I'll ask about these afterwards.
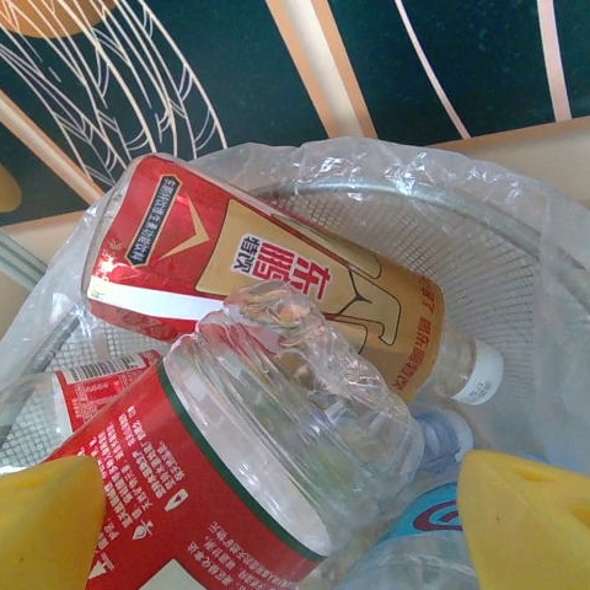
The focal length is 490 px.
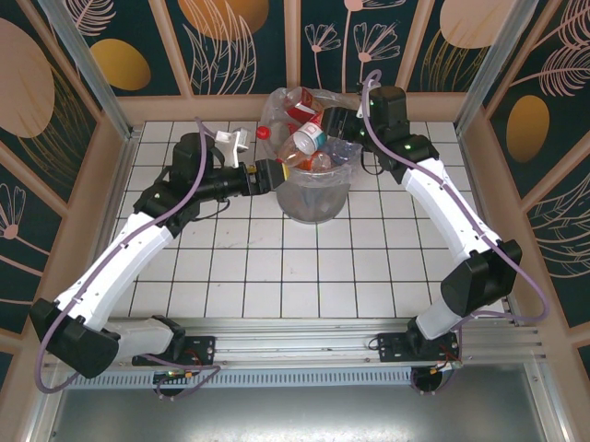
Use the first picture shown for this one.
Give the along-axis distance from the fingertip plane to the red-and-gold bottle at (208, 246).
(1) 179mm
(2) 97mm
(2)
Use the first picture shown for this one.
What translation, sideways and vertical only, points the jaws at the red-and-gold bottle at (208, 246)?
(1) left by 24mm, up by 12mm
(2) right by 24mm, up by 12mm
(1)
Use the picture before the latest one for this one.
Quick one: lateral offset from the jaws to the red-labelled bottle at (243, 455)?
left by 7mm
